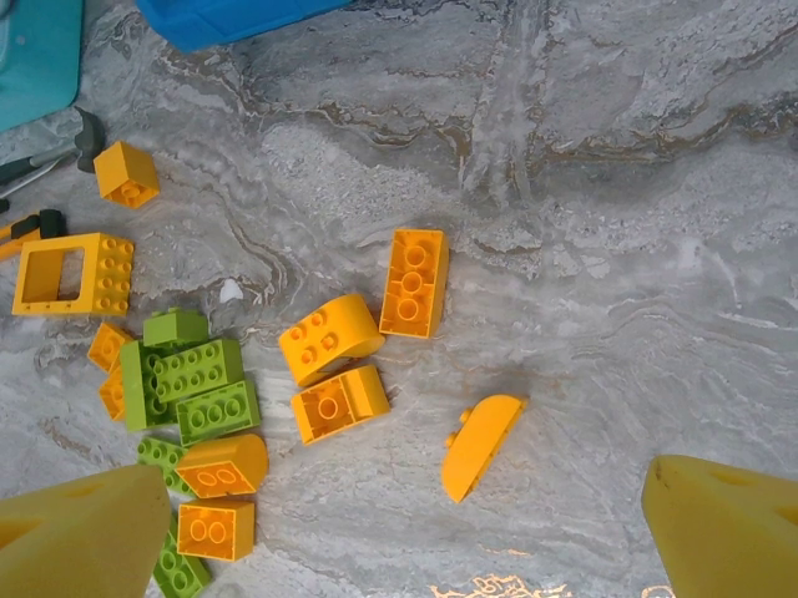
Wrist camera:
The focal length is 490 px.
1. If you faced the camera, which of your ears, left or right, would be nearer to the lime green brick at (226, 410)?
Right.
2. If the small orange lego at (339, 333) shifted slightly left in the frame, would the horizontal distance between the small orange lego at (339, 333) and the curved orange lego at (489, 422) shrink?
No.
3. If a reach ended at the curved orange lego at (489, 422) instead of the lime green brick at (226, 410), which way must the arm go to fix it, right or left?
Left.
